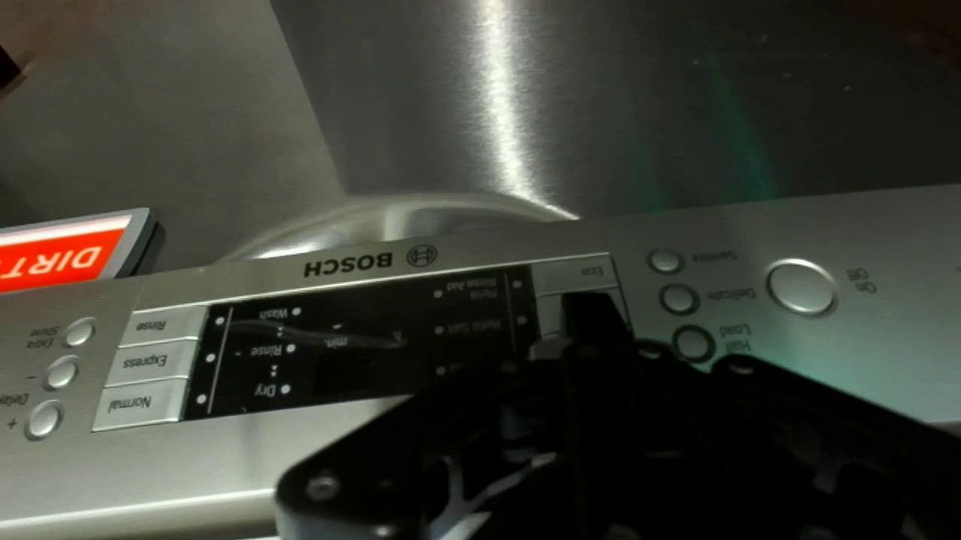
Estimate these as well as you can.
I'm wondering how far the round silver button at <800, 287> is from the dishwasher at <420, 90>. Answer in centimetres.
23.7 centimetres
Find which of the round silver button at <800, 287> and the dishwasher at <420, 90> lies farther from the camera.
the dishwasher
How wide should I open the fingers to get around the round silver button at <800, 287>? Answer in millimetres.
23 millimetres
